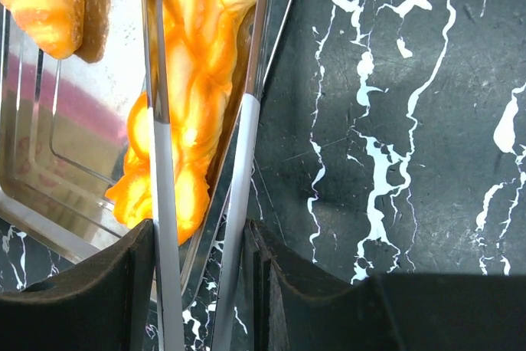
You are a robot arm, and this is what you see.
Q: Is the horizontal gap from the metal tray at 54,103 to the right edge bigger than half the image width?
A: yes
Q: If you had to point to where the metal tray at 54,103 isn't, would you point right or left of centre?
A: right
